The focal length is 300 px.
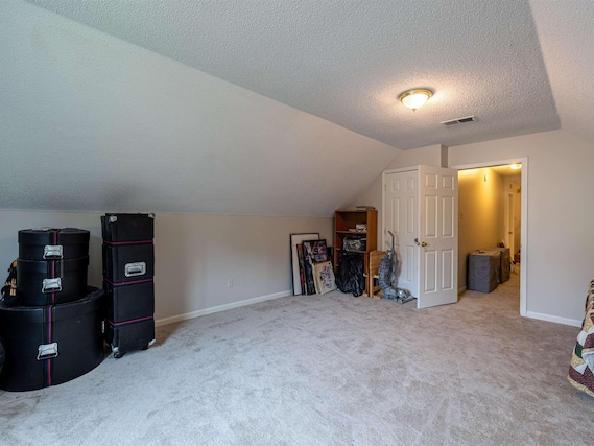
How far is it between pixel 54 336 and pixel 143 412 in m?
0.95

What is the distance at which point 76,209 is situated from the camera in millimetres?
2974

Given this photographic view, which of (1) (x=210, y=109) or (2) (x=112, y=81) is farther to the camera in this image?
(1) (x=210, y=109)

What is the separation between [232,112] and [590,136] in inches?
150

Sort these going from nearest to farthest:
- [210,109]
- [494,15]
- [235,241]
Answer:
[494,15]
[210,109]
[235,241]

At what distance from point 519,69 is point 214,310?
3977 millimetres

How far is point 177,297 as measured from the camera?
141 inches

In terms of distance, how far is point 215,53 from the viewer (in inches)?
82.1

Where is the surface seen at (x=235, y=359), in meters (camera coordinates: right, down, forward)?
(-0.53, 1.19, 2.58)

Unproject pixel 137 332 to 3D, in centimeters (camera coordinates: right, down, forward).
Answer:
(-142, 98, 267)

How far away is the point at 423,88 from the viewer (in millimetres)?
2564

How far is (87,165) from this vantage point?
2617 millimetres

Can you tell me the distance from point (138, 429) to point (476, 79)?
3440 millimetres

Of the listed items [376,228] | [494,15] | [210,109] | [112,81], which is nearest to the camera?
[494,15]

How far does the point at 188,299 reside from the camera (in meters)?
3.66

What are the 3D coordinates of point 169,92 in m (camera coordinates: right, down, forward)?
(-1.01, -1.04, 2.38)

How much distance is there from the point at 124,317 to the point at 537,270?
4706mm

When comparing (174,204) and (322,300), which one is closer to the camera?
(174,204)

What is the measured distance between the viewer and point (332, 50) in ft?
6.63

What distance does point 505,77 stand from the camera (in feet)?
7.72

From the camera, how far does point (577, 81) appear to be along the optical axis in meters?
2.06

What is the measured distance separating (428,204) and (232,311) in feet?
10.1

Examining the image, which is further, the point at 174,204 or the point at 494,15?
the point at 174,204
